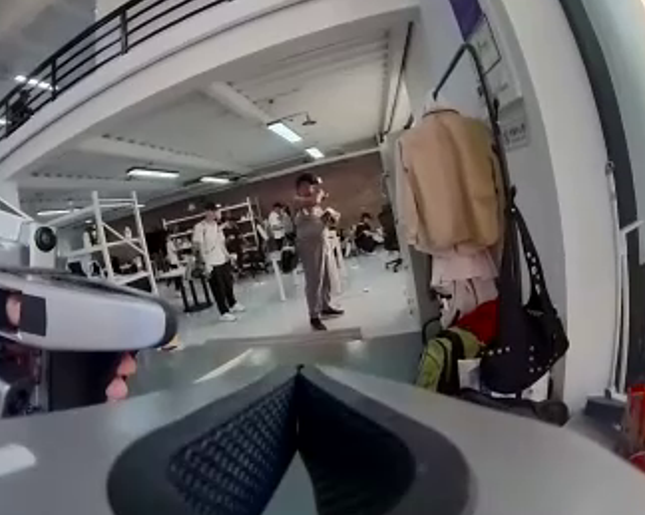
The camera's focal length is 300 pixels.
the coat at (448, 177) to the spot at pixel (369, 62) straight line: 2.6 metres.
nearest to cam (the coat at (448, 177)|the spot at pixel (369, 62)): The coat at (448, 177).
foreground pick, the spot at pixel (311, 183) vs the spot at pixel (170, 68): The spot at pixel (170, 68).
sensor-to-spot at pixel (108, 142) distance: 3.6 metres.
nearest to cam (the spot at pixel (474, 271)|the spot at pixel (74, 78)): The spot at pixel (474, 271).
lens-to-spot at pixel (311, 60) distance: 3.0 metres.
